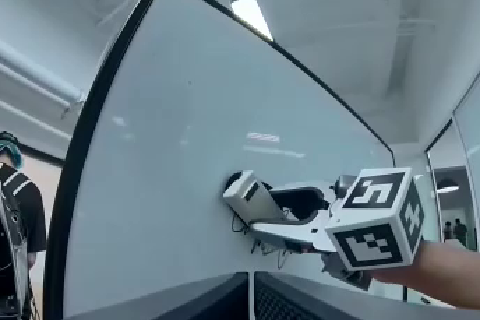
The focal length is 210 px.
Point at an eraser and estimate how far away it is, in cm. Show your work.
Position in the image: (242, 193)
Endpoints: (239, 217), (268, 191)
Size in pixels = sqrt((268 - 239)^2 + (217 - 191)^2) = 39 px
Actual size ≈ 5.4 cm
Depth = focal length * actual size / size in pixels = 210 * 5.4 / 39 = 29.1 cm
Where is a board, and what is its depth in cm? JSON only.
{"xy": [169, 168], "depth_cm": 25.4}
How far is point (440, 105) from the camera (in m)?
1.78
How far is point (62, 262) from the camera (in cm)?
15.5
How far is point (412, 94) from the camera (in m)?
2.46
